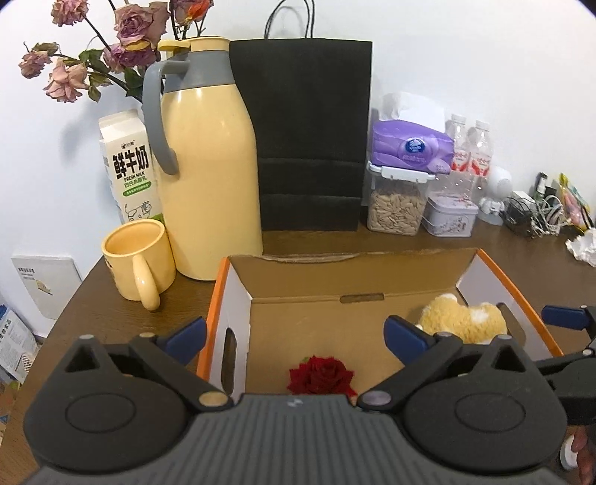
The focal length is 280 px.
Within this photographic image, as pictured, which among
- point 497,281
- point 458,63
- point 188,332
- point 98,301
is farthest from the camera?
point 458,63

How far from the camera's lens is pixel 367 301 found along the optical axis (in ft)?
1.115

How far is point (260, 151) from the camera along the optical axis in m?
0.430

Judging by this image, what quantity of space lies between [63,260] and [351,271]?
88.6 cm

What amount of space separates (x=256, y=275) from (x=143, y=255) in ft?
0.464

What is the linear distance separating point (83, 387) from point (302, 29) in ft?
1.836

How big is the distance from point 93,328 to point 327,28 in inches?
24.13

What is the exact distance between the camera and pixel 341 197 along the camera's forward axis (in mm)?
463

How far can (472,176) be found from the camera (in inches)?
19.58

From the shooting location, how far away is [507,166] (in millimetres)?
526

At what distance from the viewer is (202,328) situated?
0.131 meters

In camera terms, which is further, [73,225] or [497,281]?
[73,225]

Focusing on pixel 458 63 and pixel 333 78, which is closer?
pixel 333 78

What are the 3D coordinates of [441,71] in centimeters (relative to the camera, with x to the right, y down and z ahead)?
(29.4, -36.0, 42.1)

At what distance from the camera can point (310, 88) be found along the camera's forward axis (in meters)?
0.371

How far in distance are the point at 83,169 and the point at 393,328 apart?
739mm

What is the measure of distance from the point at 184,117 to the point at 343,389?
0.316 m

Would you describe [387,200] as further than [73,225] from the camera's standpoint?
No

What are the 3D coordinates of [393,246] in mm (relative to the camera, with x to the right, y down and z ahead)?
(166, -4, 456)

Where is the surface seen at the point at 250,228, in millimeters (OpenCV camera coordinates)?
(-62, -29, 375)

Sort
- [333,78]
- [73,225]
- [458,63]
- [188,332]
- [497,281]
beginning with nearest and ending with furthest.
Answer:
1. [188,332]
2. [497,281]
3. [333,78]
4. [458,63]
5. [73,225]

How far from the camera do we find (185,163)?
0.281 metres

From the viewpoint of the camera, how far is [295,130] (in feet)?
1.343
